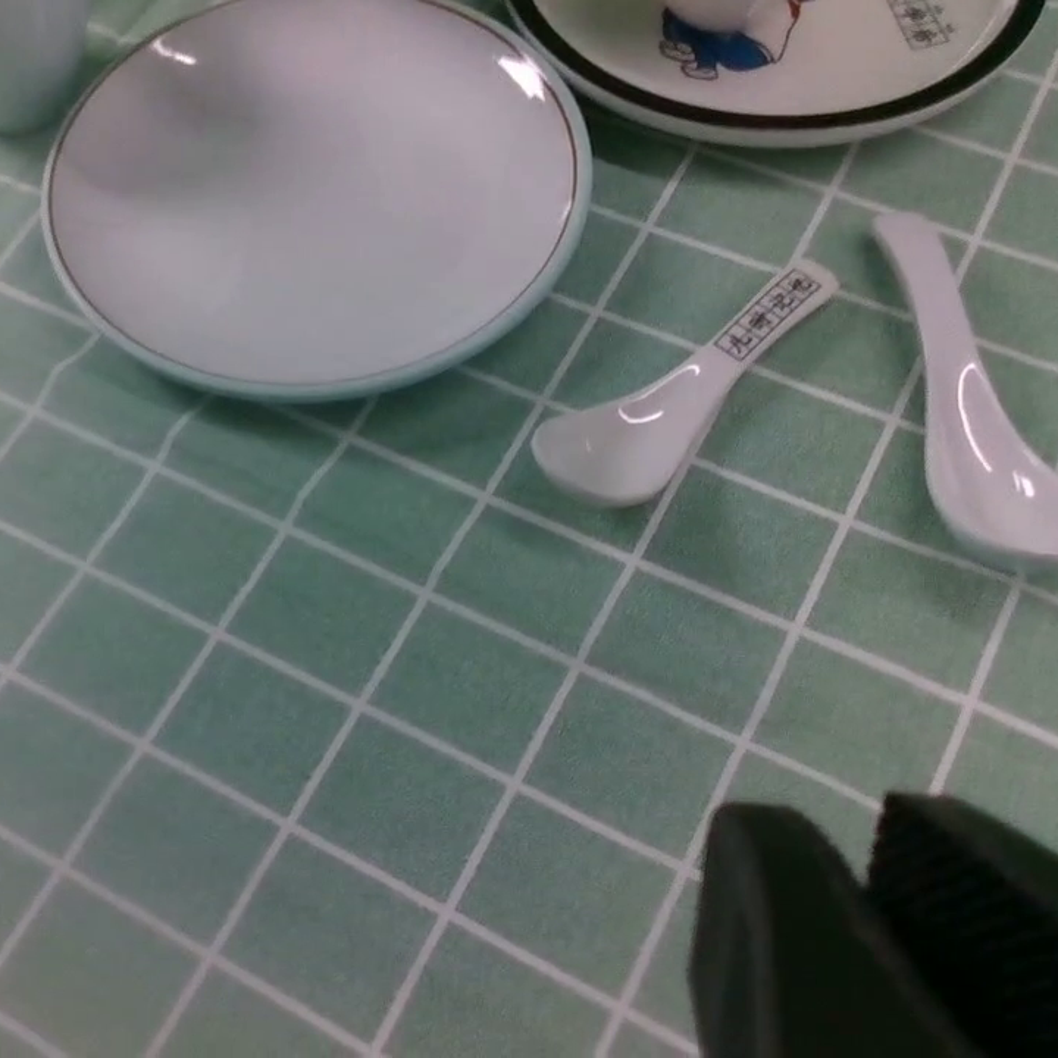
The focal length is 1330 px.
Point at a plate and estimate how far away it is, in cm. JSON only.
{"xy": [318, 196], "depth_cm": 45.9}
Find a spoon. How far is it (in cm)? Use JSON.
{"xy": [1023, 519], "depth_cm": 37.1}
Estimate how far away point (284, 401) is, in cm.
40.7
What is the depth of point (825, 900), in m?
0.090
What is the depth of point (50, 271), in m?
0.461
